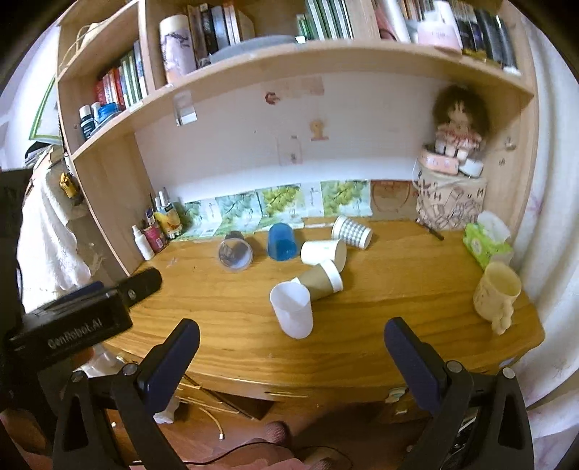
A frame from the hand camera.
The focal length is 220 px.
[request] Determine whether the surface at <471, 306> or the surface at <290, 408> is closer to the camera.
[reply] The surface at <471, 306>.
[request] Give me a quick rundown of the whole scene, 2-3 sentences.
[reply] A wooden desk sits in an alcove under a curved shelf packed with books and other items. Several cups or similar containers are grouped around the middle of the desktop, with a doll on a patterned box and a yellow mug off to the right. White curtain-like fabric hangs on the right, and there are cables on the floor below.
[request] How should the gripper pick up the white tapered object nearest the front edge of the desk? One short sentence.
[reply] Close gently around its sides and lift straight up, since it may be fragile.
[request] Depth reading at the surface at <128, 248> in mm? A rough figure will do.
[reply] 626 millimetres.
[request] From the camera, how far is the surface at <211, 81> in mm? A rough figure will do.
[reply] 317 millimetres.
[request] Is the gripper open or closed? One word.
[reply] Open
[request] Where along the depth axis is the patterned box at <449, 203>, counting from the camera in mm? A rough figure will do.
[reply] 495 millimetres.
